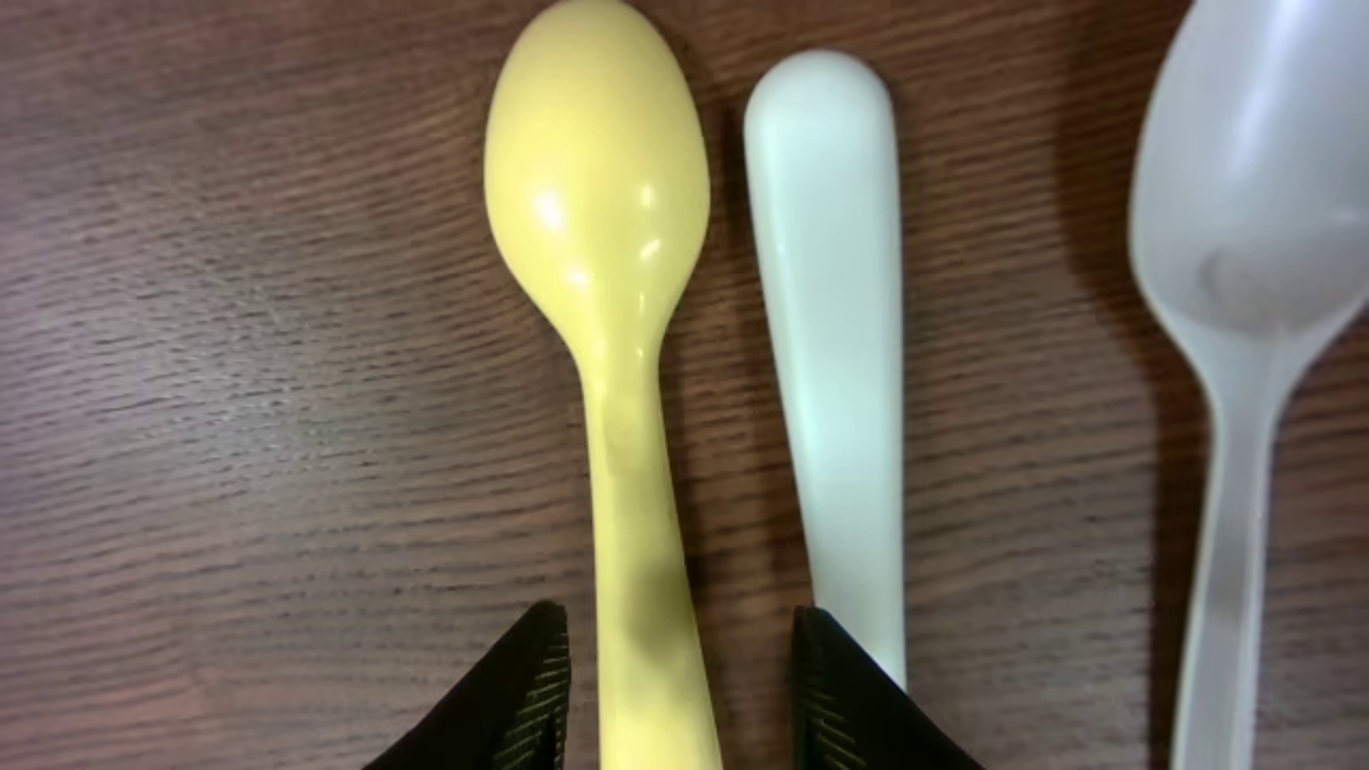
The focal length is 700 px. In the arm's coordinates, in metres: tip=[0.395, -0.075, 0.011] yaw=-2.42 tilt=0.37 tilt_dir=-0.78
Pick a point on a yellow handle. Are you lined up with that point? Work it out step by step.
Yellow handle: pixel (657, 734)
Spot straight below the gripper: (679, 598)
Offset right in the picture ~ -0.003 m
Offset up in the picture ~ -0.023 m
Picture right, in the arm's axes = (cos(yaw), sin(yaw)) = (cos(-2.42), sin(-2.42)) = (-0.751, -0.661)
Picture up, in the arm's axes = (-sin(yaw), cos(yaw)) = (0.661, -0.751)
Move = offset right * picture right + offset up * picture up = -0.003 * (-0.751, -0.661) + (-0.023) * (0.661, -0.751) = (-0.013, 0.019) m
Goal = tip + move = (0.395, -0.075) + (-0.013, 0.019) = (0.382, -0.056) m
Length of the move = sqrt((-0.013)**2 + 0.019**2) = 0.023 m
Lined up (within 0.02 m)? 0.023 >= 0.02, so no
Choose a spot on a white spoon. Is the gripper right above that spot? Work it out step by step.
White spoon: pixel (820, 114)
Spot straight below the gripper: (679, 598)
Offset right in the picture ~ 0.021 m
Offset up in the picture ~ 0.074 m
Picture right, in the arm's axes = (cos(yaw), sin(yaw)) = (cos(-2.42), sin(-2.42)) = (-0.751, -0.661)
Picture up, in the arm's axes = (-sin(yaw), cos(yaw)) = (0.661, -0.751)
Move = offset right * picture right + offset up * picture up = 0.021 * (-0.751, -0.661) + 0.074 * (0.661, -0.751) = (0.033, -0.069) m
Goal = tip + move = (0.395, -0.075) + (0.033, -0.069) = (0.428, -0.144) m
Length of the move = sqrt(0.033**2 + (-0.069)**2) = 0.076 m
Lined up (within 0.02 m)? 0.076 >= 0.02, so no
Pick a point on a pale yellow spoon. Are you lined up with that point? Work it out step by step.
Pale yellow spoon: pixel (595, 167)
Spot straight below the gripper: (679, 598)
Offset right in the picture ~ -0.011 m
Offset up in the picture ~ 0.064 m
Picture right, in the arm's axes = (cos(yaw), sin(yaw)) = (cos(-2.42), sin(-2.42)) = (-0.751, -0.661)
Picture up, in the arm's axes = (-sin(yaw), cos(yaw)) = (0.661, -0.751)
Move = offset right * picture right + offset up * picture up = -0.011 * (-0.751, -0.661) + 0.064 * (0.661, -0.751) = (0.051, -0.041) m
Goal = tip + move = (0.395, -0.075) + (0.051, -0.041) = (0.446, -0.116) m
Length of the move = sqrt(0.051**2 + (-0.041)**2) = 0.065 m
Lined up (within 0.02 m)? 0.065 >= 0.02, so no
